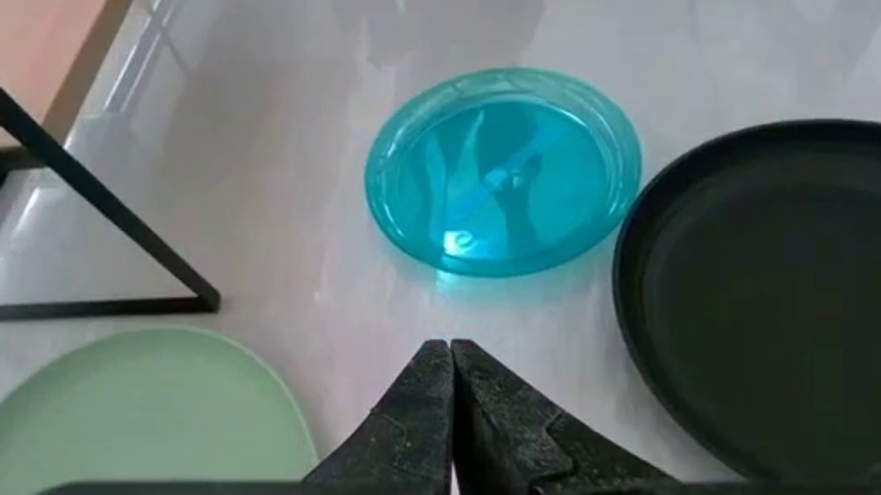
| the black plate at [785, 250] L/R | right |
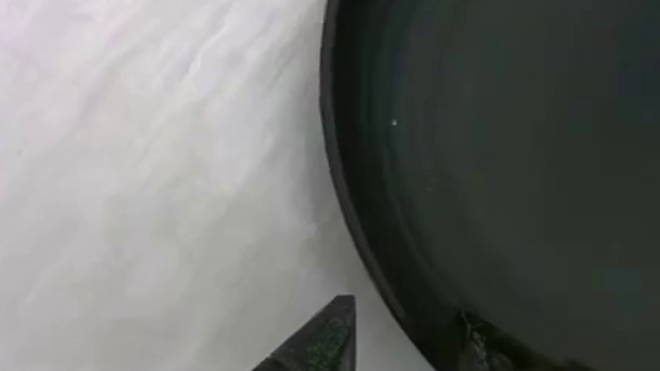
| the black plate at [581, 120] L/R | right |
